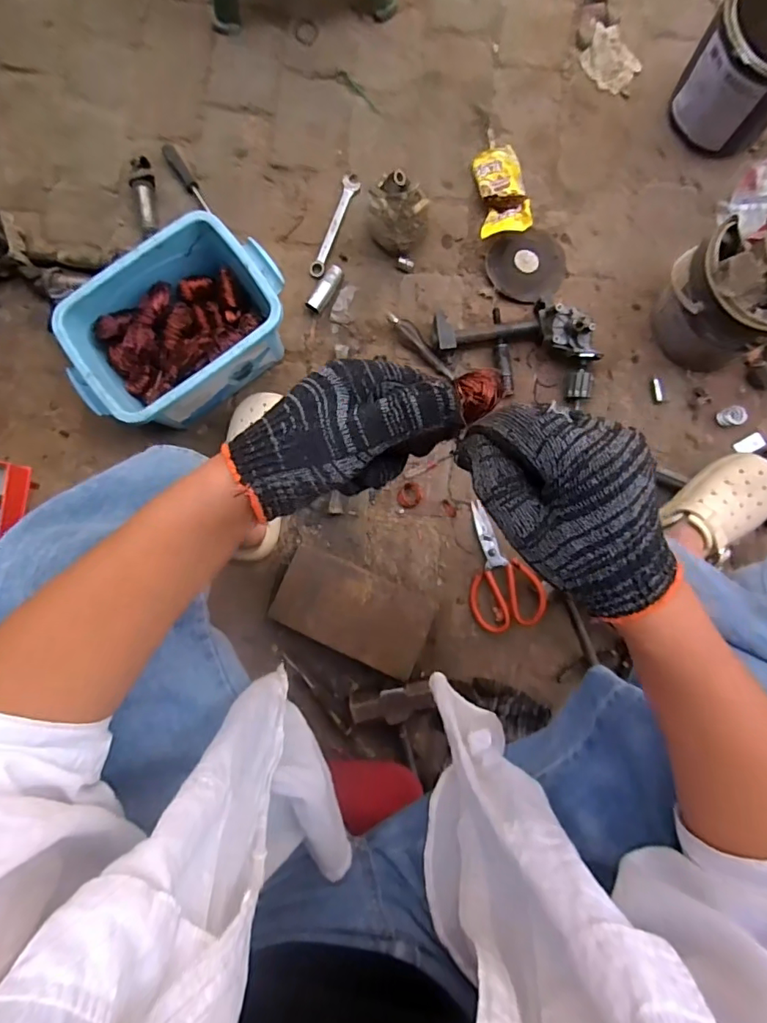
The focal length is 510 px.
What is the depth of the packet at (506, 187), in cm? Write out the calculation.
Opposite edges: (494, 146), (507, 233)
True size across the view ≈ 13.6 cm
Size in pixels = √((507 - 494)² + (233 - 146)²) = 88 px
Distance = focal length × true size / size in pixels = 510 × 13.6 / 88 = 78.8 cm
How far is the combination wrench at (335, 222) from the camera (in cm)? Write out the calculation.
Opposite edges: (354, 175), (316, 280)
True size across the view ≈ 18.2 cm
Size in pixels = √((354 - 316)² + (280 - 175)²) = 112 px
Distance = focal length × true size / size in pixels = 510 × 18.2 / 112 = 82.9 cm
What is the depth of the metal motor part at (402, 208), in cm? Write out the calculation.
Opposite edges: (398, 169), (398, 257)
True size across the view ≈ 13.6 cm
Size in pixels = 257 - 169 = 88 px
Distance = focal length × true size / size in pixels = 510 × 13.6 / 88 = 78.8 cm
